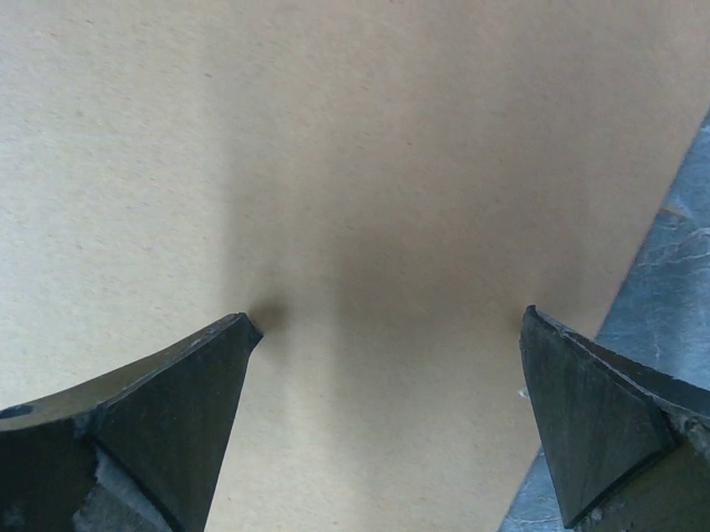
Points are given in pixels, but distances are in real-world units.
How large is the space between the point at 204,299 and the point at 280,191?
0.157 ft

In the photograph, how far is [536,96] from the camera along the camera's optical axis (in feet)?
0.499

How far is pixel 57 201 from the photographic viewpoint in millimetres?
180

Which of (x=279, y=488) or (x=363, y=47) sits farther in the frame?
(x=279, y=488)

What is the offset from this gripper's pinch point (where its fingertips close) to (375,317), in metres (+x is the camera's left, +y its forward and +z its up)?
(0.001, 0.019, -0.001)

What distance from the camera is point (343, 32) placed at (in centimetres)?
16.1

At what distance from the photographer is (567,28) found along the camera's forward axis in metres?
0.148

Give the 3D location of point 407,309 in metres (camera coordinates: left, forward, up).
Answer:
(-0.019, 0.166, -0.015)

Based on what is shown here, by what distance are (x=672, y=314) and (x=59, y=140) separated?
215mm

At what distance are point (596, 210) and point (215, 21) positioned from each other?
142 mm

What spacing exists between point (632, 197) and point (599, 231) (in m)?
0.014

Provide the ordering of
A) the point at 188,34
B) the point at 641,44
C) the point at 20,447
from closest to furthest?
the point at 20,447, the point at 641,44, the point at 188,34

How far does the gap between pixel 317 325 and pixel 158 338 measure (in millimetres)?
59

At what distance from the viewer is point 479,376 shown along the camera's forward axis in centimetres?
16.4

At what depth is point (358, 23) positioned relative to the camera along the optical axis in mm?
159

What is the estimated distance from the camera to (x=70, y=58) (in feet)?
0.570

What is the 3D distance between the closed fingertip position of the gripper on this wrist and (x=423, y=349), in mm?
26

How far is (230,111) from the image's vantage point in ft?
0.550

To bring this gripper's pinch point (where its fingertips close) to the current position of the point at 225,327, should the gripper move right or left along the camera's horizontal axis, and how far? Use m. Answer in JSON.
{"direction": "left", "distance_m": 0.043}

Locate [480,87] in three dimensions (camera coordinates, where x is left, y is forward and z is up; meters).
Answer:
(-0.042, 0.155, 0.059)

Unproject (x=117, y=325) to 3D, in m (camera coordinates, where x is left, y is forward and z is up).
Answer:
(0.087, 0.182, -0.022)

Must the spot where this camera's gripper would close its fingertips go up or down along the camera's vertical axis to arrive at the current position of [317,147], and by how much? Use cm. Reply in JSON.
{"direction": "up", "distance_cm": 5.8}

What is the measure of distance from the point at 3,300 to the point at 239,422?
0.101 metres

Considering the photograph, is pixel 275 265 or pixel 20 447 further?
pixel 275 265

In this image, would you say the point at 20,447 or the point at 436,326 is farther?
the point at 436,326

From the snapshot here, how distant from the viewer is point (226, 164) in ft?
0.556

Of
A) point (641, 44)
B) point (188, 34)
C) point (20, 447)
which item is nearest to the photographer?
point (20, 447)
